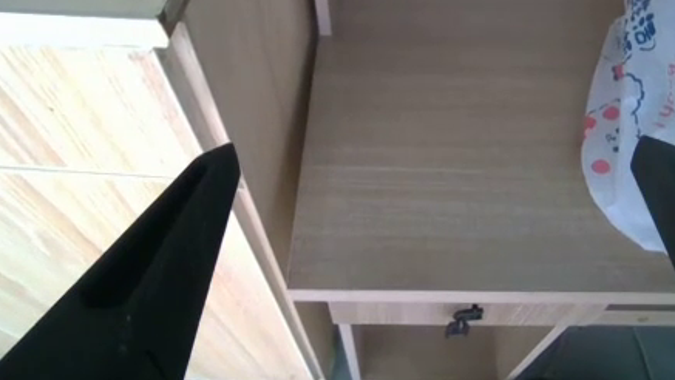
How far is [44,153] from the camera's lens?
1.290 ft

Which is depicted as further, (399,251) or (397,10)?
(397,10)

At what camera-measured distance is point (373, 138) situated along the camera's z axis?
54.6 centimetres

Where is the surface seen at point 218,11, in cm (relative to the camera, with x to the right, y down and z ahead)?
(-7.7, -11.6, 34.4)

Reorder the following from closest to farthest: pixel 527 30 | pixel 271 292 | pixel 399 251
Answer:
pixel 399 251
pixel 271 292
pixel 527 30

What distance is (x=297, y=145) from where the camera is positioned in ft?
1.945

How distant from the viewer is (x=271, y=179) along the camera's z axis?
1.640 feet

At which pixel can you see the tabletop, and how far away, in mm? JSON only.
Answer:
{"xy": [433, 62], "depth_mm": 603}

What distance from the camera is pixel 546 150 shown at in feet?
1.729

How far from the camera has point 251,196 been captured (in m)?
0.451

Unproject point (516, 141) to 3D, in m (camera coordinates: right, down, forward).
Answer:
(0.189, -0.051, 0.535)

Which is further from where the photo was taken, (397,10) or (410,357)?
(410,357)

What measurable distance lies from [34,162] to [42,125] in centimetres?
5.6

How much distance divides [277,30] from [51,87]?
0.217 m

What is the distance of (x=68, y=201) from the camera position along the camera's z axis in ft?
1.482

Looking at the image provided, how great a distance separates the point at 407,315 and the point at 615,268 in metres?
0.217

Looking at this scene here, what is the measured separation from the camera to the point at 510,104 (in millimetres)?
565

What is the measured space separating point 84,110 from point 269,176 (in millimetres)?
188
